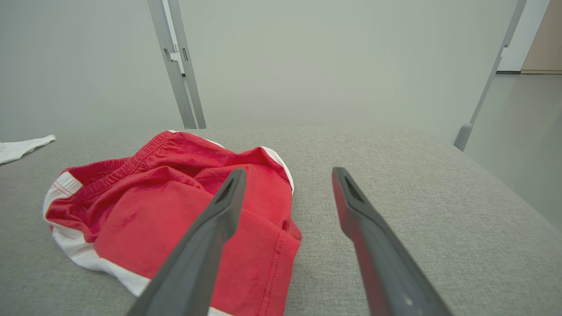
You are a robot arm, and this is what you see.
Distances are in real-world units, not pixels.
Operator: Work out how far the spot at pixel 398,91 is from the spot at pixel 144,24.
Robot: approximately 81.3 cm
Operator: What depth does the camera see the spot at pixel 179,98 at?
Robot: approximately 73.6 cm
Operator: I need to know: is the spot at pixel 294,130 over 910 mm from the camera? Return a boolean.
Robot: false
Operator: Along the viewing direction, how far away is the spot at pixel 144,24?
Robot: approximately 61.8 cm
